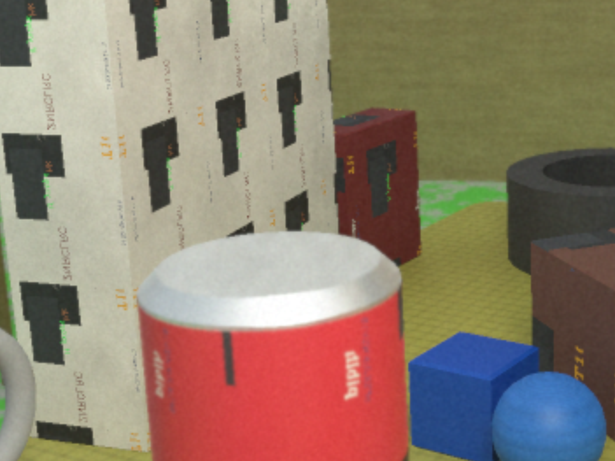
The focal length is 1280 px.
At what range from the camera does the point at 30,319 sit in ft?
1.63

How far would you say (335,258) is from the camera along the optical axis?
10.23 inches

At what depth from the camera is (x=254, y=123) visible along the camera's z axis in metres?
0.56

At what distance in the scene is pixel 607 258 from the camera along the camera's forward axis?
48.9 centimetres

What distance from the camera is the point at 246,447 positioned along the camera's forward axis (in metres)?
0.24

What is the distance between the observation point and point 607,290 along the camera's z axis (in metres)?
0.46
